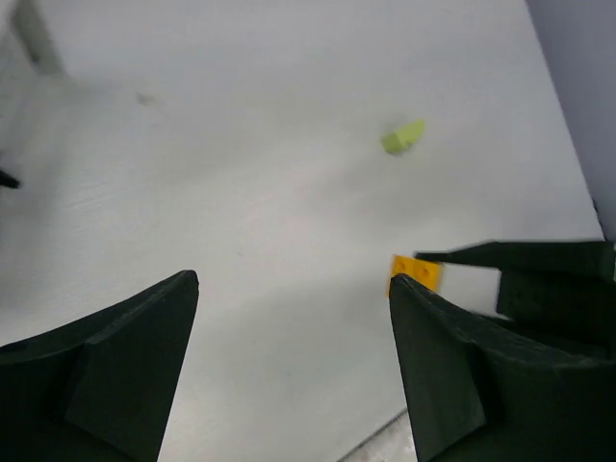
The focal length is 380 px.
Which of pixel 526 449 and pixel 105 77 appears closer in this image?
pixel 526 449

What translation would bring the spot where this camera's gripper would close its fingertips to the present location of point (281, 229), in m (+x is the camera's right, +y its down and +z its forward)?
(-0.019, -0.025, 0.253)

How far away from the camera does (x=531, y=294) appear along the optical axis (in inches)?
10.30

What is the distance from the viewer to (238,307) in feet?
1.257

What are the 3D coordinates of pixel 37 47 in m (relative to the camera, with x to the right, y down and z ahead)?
(-0.223, -0.158, 0.311)

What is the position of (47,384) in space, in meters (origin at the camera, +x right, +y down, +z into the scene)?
(-0.045, 0.026, 0.065)

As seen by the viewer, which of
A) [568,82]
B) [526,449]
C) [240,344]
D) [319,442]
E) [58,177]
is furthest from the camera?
[568,82]

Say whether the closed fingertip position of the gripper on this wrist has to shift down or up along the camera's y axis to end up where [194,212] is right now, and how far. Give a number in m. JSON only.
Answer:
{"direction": "up", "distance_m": 0.041}

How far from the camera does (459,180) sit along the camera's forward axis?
491 millimetres

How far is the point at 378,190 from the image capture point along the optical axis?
44.7 centimetres

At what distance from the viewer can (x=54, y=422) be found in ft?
0.220

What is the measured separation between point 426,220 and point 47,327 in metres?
0.416

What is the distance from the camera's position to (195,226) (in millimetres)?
371

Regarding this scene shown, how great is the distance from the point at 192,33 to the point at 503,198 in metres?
0.441

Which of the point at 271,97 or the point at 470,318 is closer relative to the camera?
the point at 470,318

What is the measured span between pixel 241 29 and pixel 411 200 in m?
0.273

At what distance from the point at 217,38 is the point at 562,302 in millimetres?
386

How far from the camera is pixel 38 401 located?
6.3 cm

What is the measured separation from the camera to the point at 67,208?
333mm

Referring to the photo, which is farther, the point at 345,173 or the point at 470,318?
the point at 345,173

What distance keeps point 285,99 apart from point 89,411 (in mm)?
381

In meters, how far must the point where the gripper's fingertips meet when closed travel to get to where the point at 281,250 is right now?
0.253

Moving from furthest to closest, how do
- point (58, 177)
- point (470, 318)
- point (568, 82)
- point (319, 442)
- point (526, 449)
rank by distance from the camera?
point (568, 82) > point (319, 442) > point (58, 177) > point (470, 318) > point (526, 449)

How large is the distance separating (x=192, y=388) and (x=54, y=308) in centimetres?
14.5

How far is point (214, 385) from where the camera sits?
1.220ft

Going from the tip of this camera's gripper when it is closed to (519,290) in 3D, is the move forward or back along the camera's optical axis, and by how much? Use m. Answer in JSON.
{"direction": "forward", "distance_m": 0.118}

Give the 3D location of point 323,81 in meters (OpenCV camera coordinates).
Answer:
(0.022, -0.177, 0.426)
